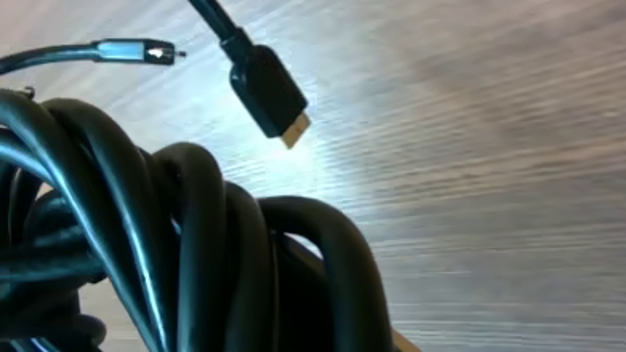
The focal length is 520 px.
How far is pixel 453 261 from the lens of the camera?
0.236 metres

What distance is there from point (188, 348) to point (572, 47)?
0.189 meters

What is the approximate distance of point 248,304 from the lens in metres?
0.075

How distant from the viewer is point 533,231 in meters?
0.217

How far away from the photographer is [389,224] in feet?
0.827

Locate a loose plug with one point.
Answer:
(269,98)

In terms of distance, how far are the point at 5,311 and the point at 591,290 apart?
0.202 meters

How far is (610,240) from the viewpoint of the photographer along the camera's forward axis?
0.203m

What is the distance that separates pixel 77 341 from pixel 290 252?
0.069 metres

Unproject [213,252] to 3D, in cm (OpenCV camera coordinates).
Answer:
(-1.5, 1.2, 7.8)

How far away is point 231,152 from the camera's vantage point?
30.4cm

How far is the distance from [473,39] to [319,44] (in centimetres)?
7.5

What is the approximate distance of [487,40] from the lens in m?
0.221

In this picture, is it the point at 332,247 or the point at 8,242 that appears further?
the point at 8,242

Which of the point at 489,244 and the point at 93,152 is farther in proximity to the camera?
the point at 489,244

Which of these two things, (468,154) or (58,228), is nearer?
(58,228)

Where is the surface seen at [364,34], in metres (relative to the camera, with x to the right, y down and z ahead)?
(0.023, -0.066, 0.251)

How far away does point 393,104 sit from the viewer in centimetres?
24.5
